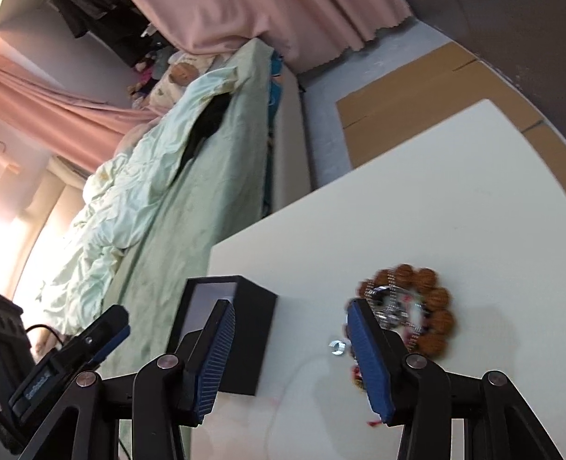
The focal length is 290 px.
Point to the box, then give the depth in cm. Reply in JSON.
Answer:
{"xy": [254, 332], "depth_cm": 27.5}

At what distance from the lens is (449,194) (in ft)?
0.735

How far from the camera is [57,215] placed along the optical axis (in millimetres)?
1843

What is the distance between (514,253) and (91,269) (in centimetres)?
115.1

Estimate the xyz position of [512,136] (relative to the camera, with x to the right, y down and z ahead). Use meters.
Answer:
(0.212, -0.088, 0.193)

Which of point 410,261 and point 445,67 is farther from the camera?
point 445,67

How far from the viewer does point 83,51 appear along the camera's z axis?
5.417ft

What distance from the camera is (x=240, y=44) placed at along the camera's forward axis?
1.317 meters

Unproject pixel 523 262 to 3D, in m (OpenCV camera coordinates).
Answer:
(0.174, 0.023, 0.153)

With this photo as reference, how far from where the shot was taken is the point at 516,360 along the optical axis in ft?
0.418

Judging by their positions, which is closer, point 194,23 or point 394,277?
point 394,277

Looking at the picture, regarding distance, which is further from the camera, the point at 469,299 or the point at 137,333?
the point at 137,333

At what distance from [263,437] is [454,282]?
22.3 centimetres

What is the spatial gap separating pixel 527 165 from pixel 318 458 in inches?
12.00

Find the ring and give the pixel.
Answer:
(337,348)

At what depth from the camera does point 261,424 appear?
9.26 inches

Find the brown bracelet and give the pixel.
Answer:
[435, 313]

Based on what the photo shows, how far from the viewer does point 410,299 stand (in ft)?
0.643

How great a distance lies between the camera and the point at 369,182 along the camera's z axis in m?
0.299

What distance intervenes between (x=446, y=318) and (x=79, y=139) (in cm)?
249.4
